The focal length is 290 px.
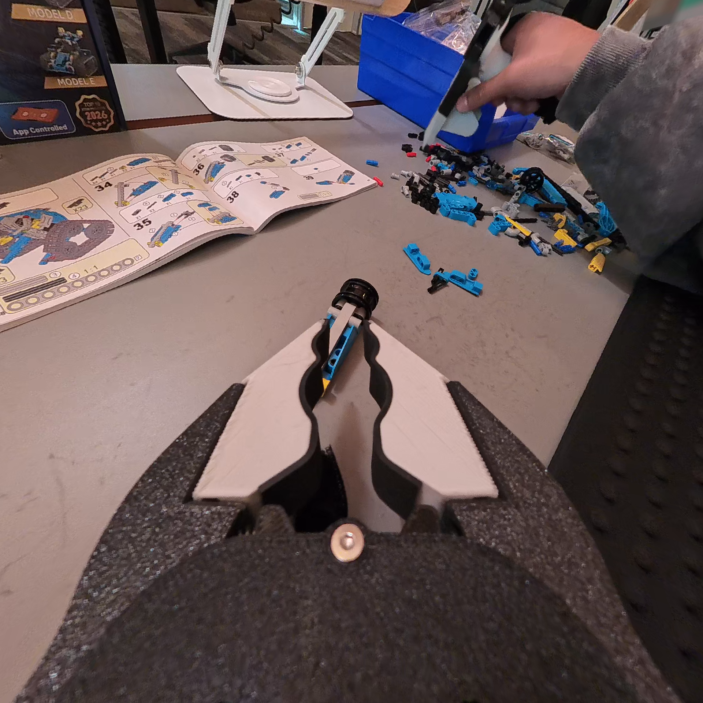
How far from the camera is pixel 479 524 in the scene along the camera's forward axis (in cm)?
5.8

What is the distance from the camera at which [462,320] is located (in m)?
0.261

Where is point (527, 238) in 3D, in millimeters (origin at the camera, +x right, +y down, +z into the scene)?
(212, -136, 356)

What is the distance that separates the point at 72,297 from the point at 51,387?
0.064 m

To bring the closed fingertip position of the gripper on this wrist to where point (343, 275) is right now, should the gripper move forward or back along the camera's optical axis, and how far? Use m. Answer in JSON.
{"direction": "forward", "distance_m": 0.108}

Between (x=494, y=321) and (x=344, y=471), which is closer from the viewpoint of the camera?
(x=344, y=471)

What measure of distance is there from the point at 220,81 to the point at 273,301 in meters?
0.420

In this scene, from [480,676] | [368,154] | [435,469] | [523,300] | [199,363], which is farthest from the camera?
[368,154]

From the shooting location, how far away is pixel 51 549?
0.125 meters

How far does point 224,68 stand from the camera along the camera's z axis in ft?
1.499

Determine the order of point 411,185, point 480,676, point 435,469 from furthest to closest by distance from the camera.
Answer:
point 411,185, point 435,469, point 480,676

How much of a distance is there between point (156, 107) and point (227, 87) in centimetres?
12.4

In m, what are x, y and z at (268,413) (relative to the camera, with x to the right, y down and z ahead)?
(-0.023, 0.017, 0.082)

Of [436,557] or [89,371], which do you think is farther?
[89,371]

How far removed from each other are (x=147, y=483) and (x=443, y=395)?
0.256ft

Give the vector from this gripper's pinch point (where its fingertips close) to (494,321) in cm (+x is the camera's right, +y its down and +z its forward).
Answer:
(13.1, -1.3, 11.7)

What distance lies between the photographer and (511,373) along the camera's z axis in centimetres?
23.8

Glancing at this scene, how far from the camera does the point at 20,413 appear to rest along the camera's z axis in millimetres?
150

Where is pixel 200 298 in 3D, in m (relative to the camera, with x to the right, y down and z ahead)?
(-0.110, -0.039, 0.214)

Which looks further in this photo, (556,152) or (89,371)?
(556,152)

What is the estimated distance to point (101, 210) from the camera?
0.230 metres

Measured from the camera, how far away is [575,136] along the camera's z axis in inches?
28.19

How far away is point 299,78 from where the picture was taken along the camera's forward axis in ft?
1.578

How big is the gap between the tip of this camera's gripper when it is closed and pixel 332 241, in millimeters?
161

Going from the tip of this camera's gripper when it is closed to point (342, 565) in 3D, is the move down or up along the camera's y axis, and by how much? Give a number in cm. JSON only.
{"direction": "down", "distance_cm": 5.0}

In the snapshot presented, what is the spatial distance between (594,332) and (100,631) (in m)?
0.378

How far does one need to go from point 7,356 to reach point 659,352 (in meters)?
0.476
